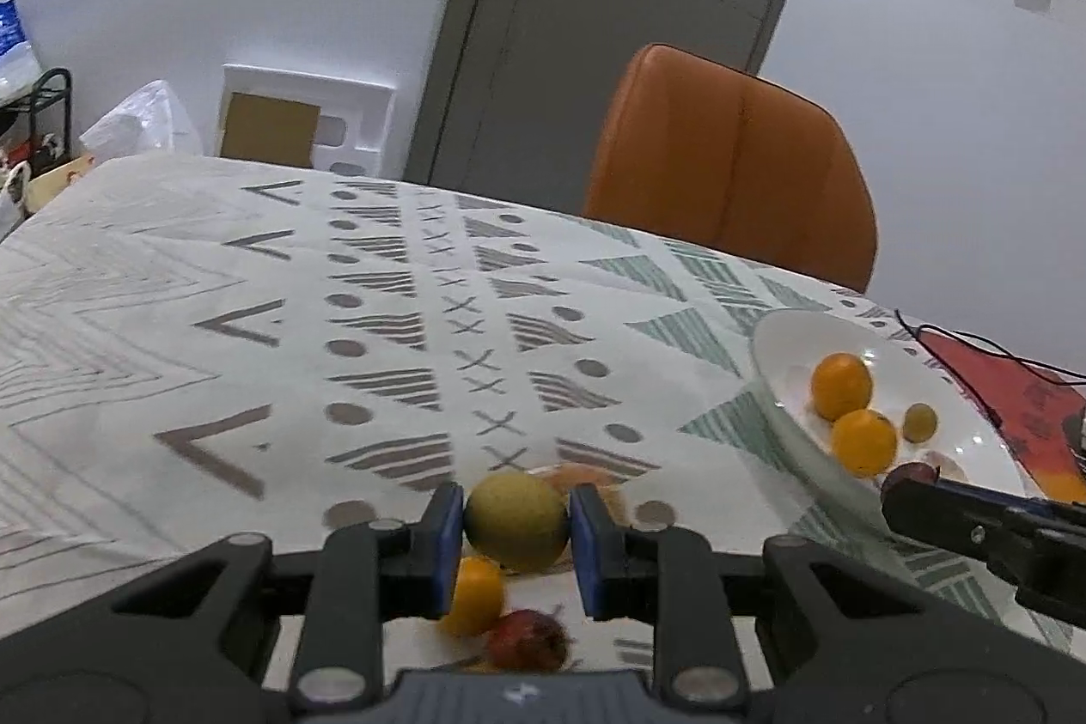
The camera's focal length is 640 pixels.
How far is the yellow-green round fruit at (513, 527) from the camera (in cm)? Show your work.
Physical size ≈ 2.1 cm
Edge pixels: (497, 561), (538, 478)
Size in the image = sqrt((538 - 497)^2 + (561 - 478)^2) = 93 px
Depth = focal length * physical size / size in the image = 640 * 2.1 / 93 = 14.5 cm
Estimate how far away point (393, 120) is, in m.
1.573
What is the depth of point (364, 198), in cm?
43.5
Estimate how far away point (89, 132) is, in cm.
121.8
